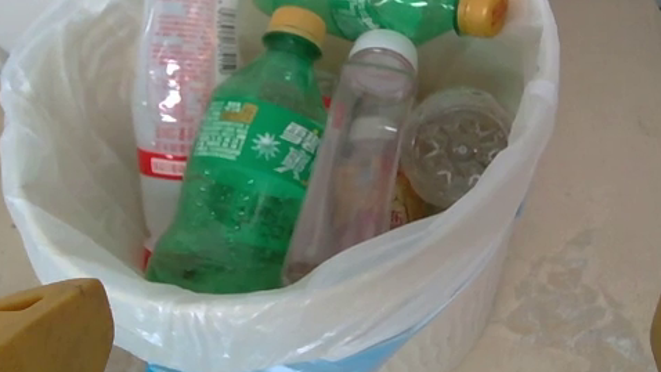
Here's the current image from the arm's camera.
From the orange cap @ [483, 8], the jaws are off to the left as seen in the photo.
Vertical direction in the photo, the orange cap @ [483, 8] to the cream bin @ [535, 65]: down.
Horizontal centring requires the cream bin @ [535, 65] to move toward the left.
